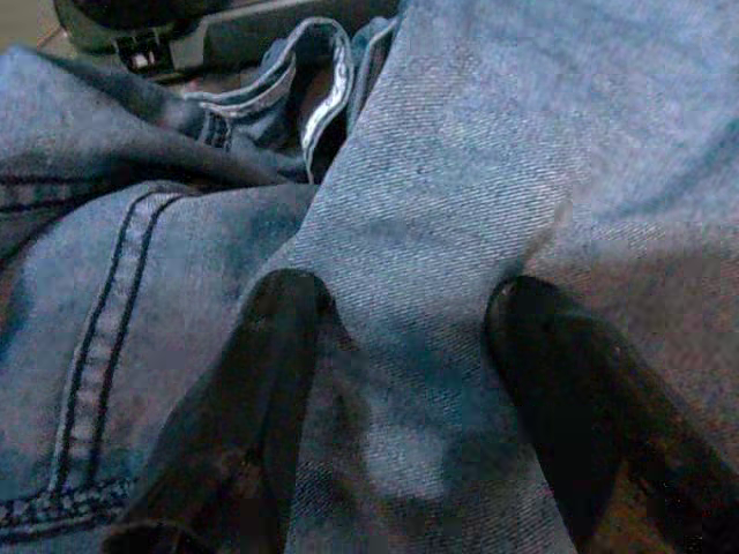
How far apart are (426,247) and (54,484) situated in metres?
0.086

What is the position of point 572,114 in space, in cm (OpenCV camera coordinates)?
(4.5, -3.5, 10.4)

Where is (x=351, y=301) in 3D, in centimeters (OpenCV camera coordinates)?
(-0.4, 0.6, 9.9)

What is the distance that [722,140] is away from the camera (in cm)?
10.3

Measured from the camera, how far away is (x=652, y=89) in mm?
109

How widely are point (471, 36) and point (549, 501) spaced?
101 millimetres

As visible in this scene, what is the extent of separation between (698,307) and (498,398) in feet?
0.149

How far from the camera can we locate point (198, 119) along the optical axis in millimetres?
152

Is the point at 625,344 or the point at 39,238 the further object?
the point at 39,238

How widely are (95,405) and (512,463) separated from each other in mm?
83

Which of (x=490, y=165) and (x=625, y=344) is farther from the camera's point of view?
(x=490, y=165)

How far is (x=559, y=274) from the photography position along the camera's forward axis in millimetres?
98

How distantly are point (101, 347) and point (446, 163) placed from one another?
0.267 feet

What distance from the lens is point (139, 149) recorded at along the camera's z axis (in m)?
0.116

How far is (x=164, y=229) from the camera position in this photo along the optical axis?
0.105 m

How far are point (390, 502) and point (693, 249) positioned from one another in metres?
0.081

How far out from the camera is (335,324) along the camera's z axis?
101mm

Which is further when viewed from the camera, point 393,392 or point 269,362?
point 393,392

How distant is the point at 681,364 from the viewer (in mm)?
94

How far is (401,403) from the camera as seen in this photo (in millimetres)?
96

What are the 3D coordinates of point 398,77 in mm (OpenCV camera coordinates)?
(6, -43, 104)
